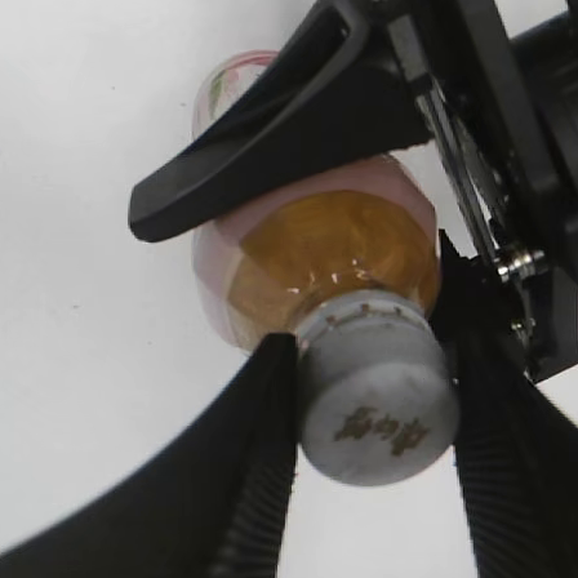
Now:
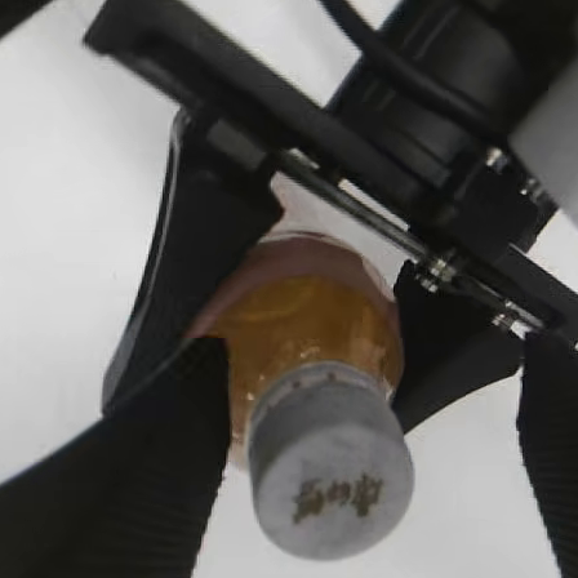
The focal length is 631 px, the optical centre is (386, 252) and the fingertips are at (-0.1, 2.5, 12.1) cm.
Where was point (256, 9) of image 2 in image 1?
out of view
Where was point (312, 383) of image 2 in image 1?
[379, 311]
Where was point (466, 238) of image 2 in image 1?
out of view
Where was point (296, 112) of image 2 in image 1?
[491, 54]
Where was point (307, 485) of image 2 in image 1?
[362, 411]
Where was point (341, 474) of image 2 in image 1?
[396, 411]
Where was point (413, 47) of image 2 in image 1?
out of view
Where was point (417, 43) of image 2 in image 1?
out of view
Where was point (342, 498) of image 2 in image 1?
[386, 433]
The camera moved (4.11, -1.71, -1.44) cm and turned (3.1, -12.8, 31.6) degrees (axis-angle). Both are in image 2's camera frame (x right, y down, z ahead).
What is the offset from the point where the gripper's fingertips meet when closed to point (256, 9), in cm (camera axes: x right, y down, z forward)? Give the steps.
Same point in image 1: out of view, so can't triangulate
Depth ≈ 28.8 cm
Right of the camera = (x − centre x) × depth ÷ focal length = (256 − 386) × 28.8 ÷ 631 = -5.9 cm
Down from the camera = (y − centre y) × depth ÷ focal length = (9 − 252) × 28.8 ÷ 631 = -11.1 cm
From the fingertips = (right, down, depth) − fingertips = (-5.9, -11.1, 28.8) − (-0.1, 2.5, 12.1) = (-5.8, -13.6, 16.7) cm
Between the fingers? no
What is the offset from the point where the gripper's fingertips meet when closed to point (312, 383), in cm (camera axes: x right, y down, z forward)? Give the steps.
Same point in image 1: (379, 311)
Lens distortion: small
Corrected for the turn = (379, 311) rotated by (-3.1, 12.8, -31.6) degrees = (558, 302)
Parallax in x = 558 − 312 = 246 px
Pixels from centre = 558 − 386 = 172 px
Depth = (focal length × move right − pixels from centre × move ahead) ÷ parallax = (631 × 4.11 − 172 × (-1.44)) ÷ 246 = (2593.41 − (-247.68)) ÷ 246 = 2841.09 ÷ 246 = 11.5 cm
Right of the camera = (x − centre x) × depth ÷ focal length = (312 − 386) × 11.5 ÷ 631 = -1.3 cm
Down from the camera = (y − centre y) × depth ÷ focal length = (383 − 252) × 11.5 ÷ 631 = 2.4 cm
From the fingertips = (right, down, depth) − fingertips = (-1.3, 2.4, 11.5) − (-0.1, 2.5, 12.1) = (-1.2, -0.1, -0.6) cm
Between the fingers? yes
